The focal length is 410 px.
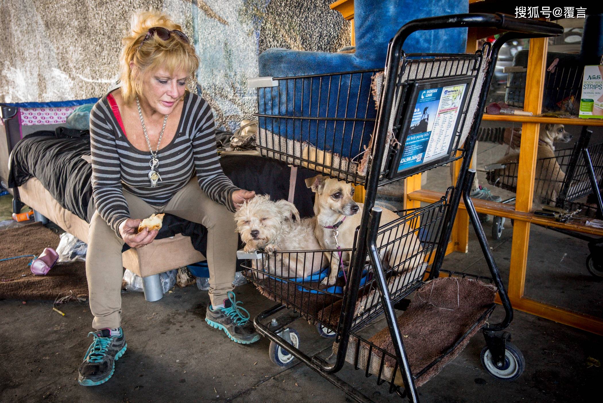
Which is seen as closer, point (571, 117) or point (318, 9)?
point (571, 117)

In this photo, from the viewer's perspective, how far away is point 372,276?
176cm

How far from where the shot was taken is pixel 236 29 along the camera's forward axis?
338 centimetres

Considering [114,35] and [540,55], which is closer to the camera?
[540,55]

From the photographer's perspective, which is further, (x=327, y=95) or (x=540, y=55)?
(x=540, y=55)

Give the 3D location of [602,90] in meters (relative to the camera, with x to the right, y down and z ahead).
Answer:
(1.46, -0.54, 1.97)

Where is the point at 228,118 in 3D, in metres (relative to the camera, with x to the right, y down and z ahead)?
(-0.67, -0.77, 3.77)

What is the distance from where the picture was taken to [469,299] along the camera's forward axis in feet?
5.96

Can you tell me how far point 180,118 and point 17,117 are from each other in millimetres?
3099

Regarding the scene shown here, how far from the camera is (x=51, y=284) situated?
2.72m

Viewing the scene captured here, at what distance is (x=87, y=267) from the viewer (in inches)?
76.4

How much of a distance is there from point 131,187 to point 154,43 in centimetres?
74

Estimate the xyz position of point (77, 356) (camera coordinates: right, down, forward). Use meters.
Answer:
(-1.12, 0.77, 2.04)

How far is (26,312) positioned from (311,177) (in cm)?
190

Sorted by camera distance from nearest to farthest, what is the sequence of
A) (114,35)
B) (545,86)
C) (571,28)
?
(545,86)
(114,35)
(571,28)

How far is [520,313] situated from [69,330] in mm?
2526

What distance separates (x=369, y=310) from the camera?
60.6 inches

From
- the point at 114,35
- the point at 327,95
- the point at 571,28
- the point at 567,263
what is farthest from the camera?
the point at 571,28

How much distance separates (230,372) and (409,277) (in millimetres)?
932

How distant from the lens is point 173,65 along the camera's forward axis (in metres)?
1.85

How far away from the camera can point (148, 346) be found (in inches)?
83.0

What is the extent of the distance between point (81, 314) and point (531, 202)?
2673 millimetres

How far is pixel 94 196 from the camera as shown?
199 centimetres
